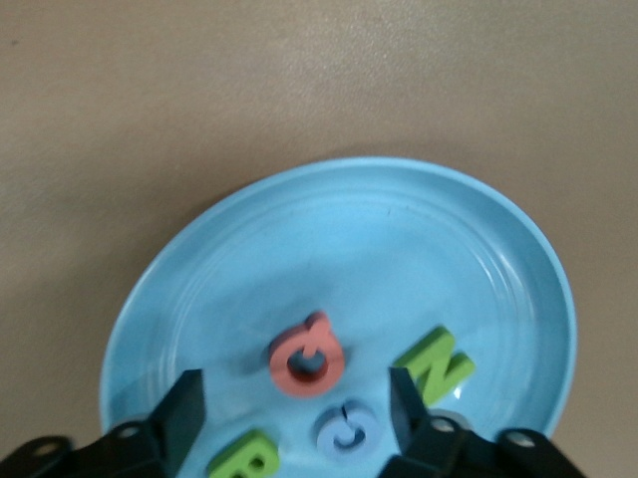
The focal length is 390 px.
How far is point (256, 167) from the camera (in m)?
0.152
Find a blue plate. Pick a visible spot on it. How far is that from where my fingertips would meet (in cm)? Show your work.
Where the fingertips would meet: pixel (295, 380), depth: about 16.4 cm
Blue plate: pixel (404, 248), depth: about 16.7 cm
Ahead = object depth - fingertip depth = 16.7 - 16.4 = 0.3 cm
Right of the fingertips: about 4.7 cm
Down from the fingertips: about -5.6 cm
Straight-line distance = sqrt(ahead^2 + right^2 + down^2) = sqrt(0.3^2 + 4.7^2 + (-5.6)^2) = 7.3 cm
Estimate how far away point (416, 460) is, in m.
0.089
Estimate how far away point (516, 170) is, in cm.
17.1
